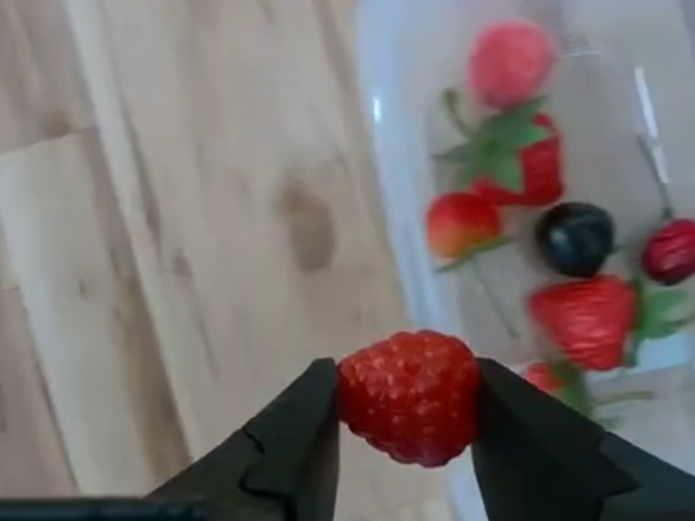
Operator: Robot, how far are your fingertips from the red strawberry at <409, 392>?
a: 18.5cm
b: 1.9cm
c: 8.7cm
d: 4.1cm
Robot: b
